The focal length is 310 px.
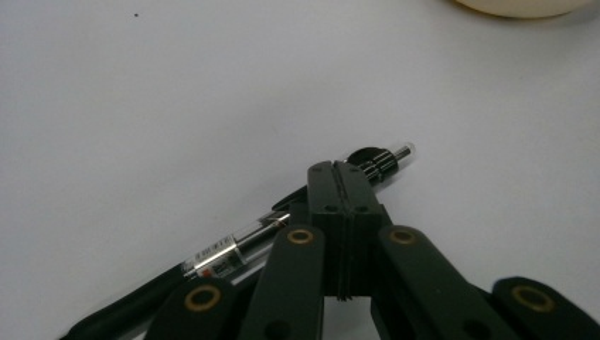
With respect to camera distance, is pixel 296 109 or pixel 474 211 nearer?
pixel 474 211

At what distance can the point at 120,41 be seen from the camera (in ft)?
0.593

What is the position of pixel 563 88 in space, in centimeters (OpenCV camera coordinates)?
(12.1, -3.7, 13.8)

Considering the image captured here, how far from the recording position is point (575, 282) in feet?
0.328

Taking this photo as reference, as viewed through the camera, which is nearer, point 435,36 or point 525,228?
point 525,228

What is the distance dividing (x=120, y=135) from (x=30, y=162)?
0.043 meters

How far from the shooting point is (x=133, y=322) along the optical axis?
0.085 m

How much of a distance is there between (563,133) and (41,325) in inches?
8.42

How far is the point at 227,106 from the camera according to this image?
149 mm

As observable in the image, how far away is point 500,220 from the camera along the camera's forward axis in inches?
4.40

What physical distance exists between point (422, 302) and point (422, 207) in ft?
0.230

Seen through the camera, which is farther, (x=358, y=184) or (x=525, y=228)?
(x=525, y=228)

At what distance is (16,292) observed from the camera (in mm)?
113

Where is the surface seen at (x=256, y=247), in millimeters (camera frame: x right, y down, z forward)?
(-13, 24, 93)

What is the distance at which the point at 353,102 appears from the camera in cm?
14.4

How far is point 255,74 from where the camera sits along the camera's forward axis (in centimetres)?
15.8

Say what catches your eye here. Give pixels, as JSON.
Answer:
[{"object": "clear-barrelled pen", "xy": [234, 250]}]

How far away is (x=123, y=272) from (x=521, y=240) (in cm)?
14.5
